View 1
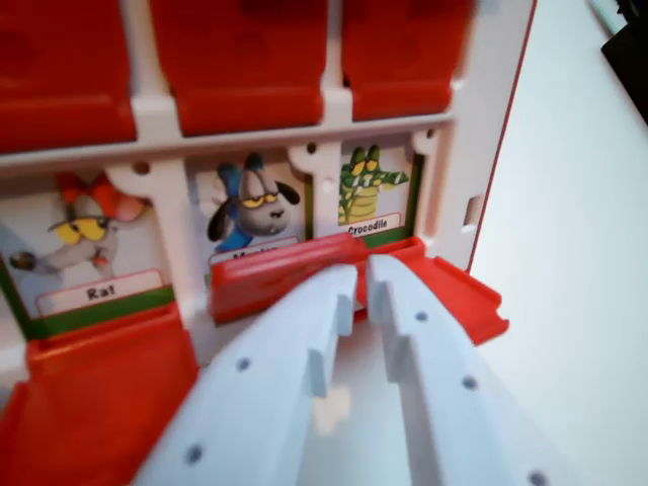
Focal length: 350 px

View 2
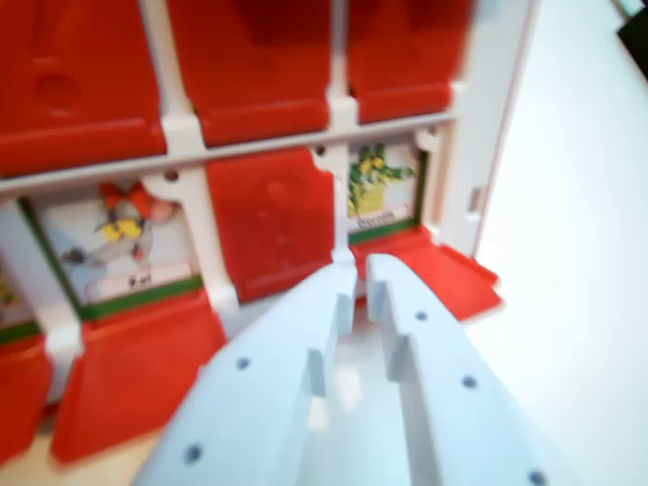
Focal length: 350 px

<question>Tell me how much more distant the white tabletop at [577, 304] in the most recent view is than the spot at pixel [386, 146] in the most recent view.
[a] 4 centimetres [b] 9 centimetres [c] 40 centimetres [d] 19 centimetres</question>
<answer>[a]</answer>
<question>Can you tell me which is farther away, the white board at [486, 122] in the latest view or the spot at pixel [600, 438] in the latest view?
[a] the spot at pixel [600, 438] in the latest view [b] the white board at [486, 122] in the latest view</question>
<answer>[a]</answer>
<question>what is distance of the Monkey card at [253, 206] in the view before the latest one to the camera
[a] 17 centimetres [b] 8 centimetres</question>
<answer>[b]</answer>
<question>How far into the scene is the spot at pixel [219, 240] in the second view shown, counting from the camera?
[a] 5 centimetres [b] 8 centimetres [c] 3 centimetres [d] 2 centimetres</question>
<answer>[b]</answer>
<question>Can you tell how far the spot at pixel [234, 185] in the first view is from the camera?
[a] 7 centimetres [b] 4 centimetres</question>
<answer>[a]</answer>
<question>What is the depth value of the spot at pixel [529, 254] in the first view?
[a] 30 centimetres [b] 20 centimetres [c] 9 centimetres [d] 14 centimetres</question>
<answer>[d]</answer>
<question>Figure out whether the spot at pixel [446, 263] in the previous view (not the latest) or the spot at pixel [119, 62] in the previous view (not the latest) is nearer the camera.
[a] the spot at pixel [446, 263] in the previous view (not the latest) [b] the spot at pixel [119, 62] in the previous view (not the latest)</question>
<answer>[b]</answer>
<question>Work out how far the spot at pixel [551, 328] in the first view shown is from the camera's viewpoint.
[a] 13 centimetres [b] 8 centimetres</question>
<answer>[a]</answer>
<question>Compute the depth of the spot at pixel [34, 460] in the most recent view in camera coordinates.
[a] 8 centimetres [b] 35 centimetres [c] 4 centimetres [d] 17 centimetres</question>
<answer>[a]</answer>
